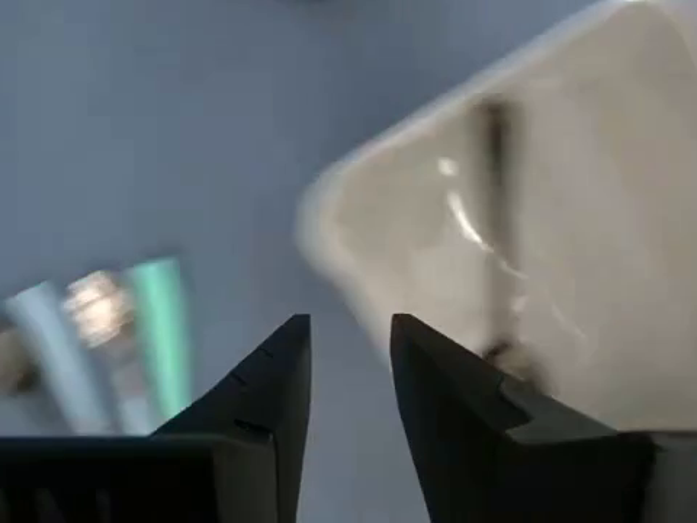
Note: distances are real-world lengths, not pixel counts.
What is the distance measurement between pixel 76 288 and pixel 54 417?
0.08 m

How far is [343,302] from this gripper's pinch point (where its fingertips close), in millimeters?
141

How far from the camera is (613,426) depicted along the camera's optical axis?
26.0 centimetres

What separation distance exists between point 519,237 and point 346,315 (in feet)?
0.31

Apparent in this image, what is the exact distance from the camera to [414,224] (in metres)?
0.24

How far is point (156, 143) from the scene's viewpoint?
23.7 cm

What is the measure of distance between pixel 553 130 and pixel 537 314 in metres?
0.09

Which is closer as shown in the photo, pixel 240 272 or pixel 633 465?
pixel 633 465

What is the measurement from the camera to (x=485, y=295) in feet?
0.80

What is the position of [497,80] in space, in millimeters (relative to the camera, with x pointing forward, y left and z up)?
(228, -69, 85)

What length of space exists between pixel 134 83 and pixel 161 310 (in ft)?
0.39

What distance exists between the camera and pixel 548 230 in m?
0.24

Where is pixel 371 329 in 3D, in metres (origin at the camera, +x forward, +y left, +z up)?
(0.253, -0.011, -0.036)

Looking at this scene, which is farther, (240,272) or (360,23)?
(240,272)

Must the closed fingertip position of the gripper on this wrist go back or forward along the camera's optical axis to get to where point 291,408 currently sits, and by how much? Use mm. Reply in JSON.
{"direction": "back", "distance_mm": 41}

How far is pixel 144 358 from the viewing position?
259 millimetres

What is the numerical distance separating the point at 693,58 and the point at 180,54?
0.24 meters

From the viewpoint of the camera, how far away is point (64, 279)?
0.25 m

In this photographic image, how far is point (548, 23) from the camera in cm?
22.4

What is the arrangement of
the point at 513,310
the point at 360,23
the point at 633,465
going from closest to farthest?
the point at 633,465 < the point at 360,23 < the point at 513,310

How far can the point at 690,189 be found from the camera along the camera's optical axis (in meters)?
0.24

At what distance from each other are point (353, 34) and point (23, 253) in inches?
8.26

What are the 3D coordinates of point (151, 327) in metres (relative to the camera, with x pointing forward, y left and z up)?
(0.256, 0.109, -0.036)

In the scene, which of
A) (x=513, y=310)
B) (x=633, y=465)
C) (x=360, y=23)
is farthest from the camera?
(x=513, y=310)

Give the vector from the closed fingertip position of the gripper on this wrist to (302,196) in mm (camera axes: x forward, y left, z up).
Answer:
(131, 27, 52)

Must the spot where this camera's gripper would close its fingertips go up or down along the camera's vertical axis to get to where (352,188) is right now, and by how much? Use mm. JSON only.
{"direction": "up", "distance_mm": 56}
